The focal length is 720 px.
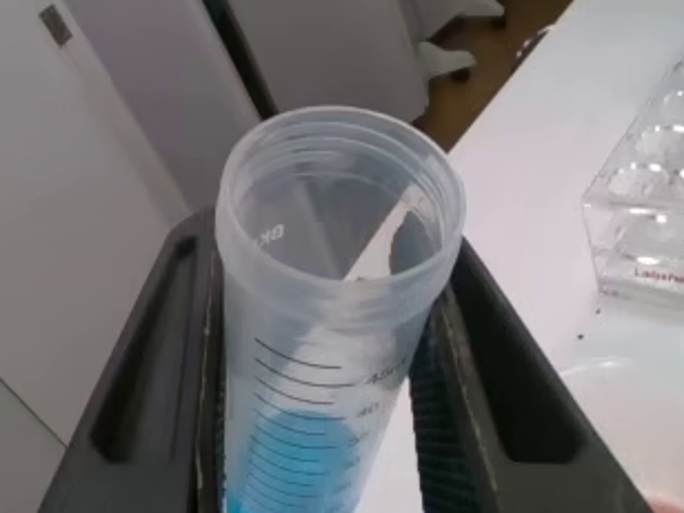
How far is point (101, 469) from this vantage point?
7.6 centimetres

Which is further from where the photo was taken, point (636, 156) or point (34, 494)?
point (34, 494)

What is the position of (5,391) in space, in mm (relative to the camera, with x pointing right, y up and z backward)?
(-546, -221, -1098)

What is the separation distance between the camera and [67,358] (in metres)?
1.071

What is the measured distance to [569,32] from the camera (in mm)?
699

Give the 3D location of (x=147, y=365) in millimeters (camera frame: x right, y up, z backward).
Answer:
(-26, -14, -92)

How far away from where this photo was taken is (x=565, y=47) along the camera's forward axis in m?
0.684

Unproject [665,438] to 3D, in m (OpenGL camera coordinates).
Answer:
(0.121, -0.069, -0.291)

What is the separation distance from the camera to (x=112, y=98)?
85.7 centimetres

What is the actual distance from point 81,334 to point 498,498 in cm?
105.1

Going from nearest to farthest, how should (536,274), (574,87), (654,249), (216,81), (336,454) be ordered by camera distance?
(336,454), (654,249), (536,274), (574,87), (216,81)

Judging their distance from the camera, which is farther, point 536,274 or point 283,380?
point 536,274

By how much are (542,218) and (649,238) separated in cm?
11.4

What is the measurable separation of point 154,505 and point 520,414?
0.045m

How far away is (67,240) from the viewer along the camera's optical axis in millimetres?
939

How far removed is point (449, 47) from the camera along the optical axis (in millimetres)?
2212

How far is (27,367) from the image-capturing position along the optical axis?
1.073 metres

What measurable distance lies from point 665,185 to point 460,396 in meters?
0.364

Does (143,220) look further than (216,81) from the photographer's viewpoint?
No

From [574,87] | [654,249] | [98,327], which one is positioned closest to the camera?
[654,249]

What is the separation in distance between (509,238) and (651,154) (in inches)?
4.42

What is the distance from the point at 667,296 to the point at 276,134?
1.249ft

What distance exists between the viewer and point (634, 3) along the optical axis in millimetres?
699
